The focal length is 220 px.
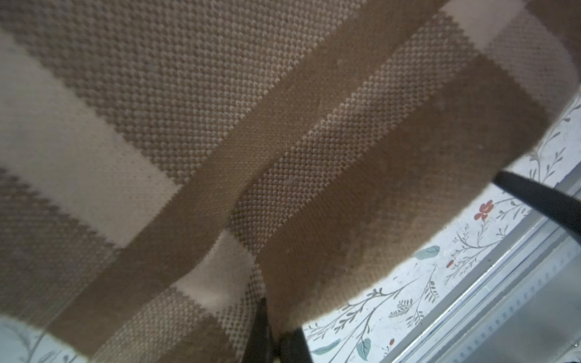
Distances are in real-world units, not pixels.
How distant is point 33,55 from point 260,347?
9.5cm

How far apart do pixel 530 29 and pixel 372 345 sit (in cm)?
22.1

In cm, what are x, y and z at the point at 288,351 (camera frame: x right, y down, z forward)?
(-0.1, 4.7, 6.3)

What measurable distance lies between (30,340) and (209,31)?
0.470 ft

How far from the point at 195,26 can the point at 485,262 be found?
0.919ft

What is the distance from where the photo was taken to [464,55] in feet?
0.262

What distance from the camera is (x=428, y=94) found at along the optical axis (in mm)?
82

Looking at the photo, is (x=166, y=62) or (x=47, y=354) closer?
(x=166, y=62)

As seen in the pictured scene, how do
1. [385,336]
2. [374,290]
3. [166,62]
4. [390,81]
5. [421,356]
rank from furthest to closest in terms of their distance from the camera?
[421,356]
[385,336]
[374,290]
[390,81]
[166,62]

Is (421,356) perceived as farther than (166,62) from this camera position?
Yes

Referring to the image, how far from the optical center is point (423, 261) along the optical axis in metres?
0.178

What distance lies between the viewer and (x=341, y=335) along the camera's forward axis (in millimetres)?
175

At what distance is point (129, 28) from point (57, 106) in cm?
2.8

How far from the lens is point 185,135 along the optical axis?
0.230ft

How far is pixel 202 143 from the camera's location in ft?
0.240

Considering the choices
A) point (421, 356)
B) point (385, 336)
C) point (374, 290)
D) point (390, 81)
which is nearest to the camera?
point (390, 81)

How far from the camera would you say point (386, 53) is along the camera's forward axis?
7.8 centimetres

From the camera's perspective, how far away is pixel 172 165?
0.073 metres

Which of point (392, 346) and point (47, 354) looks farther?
point (392, 346)

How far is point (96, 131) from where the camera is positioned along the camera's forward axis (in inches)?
2.43

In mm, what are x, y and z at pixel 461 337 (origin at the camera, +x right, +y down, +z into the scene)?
(189, 162, 245)

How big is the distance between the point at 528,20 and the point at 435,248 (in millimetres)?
147

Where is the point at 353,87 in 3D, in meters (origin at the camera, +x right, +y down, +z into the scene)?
(0.023, -0.032, 0.081)
